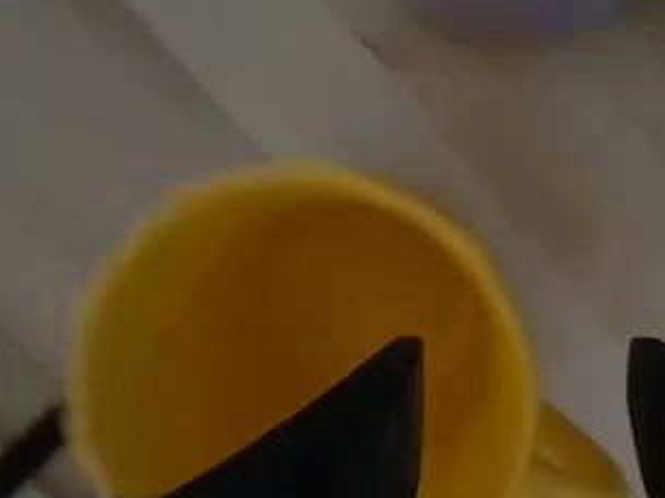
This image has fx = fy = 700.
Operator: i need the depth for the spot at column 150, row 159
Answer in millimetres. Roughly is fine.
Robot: The z-distance from the camera to the spot at column 150, row 159 is 239 mm.
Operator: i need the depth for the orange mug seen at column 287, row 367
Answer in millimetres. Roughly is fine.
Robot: The z-distance from the camera to the orange mug seen at column 287, row 367 is 212 mm.
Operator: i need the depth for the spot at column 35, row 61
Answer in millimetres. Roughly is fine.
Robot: The z-distance from the camera to the spot at column 35, row 61 is 242 mm.
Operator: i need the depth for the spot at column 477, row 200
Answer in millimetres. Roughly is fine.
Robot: The z-distance from the camera to the spot at column 477, row 200 is 217 mm.
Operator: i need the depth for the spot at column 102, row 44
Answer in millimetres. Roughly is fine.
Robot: The z-distance from the camera to the spot at column 102, row 44 is 237 mm.
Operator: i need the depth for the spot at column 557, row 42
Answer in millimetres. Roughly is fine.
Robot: The z-distance from the camera to the spot at column 557, row 42 is 204 mm.
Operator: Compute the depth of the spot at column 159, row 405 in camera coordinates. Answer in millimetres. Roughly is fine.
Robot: The spot at column 159, row 405 sits 165 mm from the camera.
